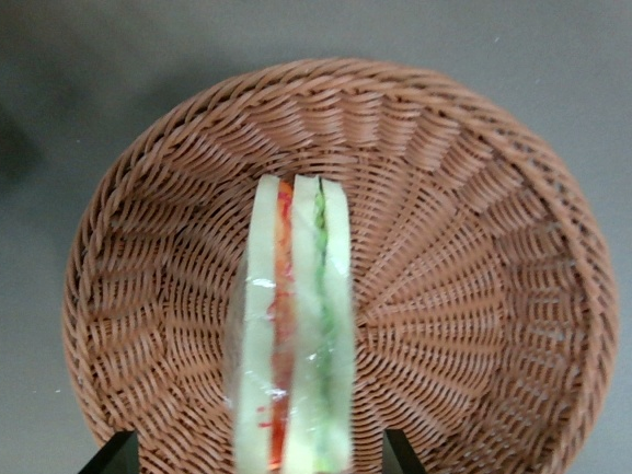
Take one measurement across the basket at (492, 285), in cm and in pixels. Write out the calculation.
Actual span ≈ 28.1 cm
Opposite edges: (65, 292), (616, 292)
Span in the image = 616 − 65 = 551 px
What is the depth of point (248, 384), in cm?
17.0
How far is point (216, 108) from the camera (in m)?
0.201
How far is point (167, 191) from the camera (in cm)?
23.0
